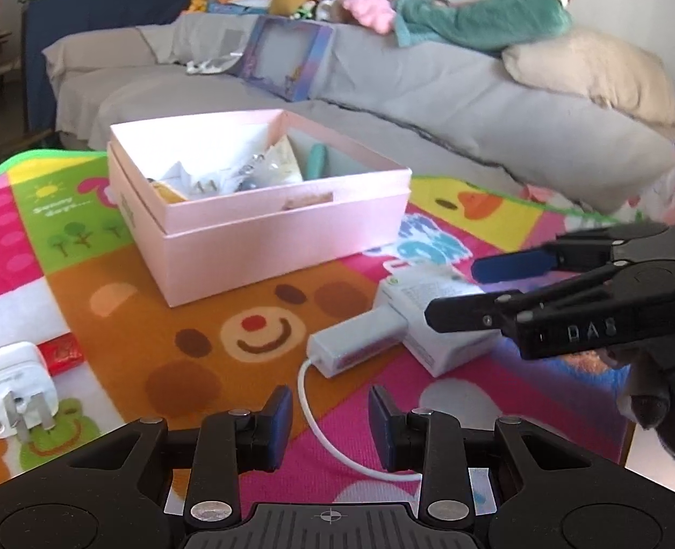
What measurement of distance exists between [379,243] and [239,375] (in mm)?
174

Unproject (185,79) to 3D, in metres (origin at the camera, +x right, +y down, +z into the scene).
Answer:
(-0.517, -0.678, 1.204)

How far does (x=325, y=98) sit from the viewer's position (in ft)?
4.001

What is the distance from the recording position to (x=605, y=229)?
22.3 centimetres

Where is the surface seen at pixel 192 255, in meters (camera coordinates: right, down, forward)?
(-0.084, -0.012, 0.222)

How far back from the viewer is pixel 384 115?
3.617 ft

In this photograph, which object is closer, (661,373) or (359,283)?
(661,373)

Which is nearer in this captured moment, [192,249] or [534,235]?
[192,249]

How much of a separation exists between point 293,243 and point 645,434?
0.287 m

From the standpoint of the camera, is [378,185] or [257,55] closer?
[378,185]

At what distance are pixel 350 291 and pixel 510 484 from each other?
0.215m

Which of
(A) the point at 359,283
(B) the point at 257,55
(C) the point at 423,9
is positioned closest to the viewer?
(A) the point at 359,283

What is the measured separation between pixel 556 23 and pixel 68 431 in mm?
1081

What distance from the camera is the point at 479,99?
91.2cm

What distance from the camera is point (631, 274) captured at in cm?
14.4

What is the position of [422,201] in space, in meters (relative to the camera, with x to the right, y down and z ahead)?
(0.105, -0.092, 0.490)

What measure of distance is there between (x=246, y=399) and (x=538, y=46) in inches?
39.02

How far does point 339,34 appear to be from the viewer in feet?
3.695

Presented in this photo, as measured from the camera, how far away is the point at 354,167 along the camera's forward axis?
359 millimetres

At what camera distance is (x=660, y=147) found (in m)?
0.653

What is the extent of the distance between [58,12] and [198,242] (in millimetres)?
2151

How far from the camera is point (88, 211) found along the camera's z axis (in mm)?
311

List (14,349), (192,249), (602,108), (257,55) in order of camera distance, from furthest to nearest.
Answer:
1. (257,55)
2. (602,108)
3. (192,249)
4. (14,349)
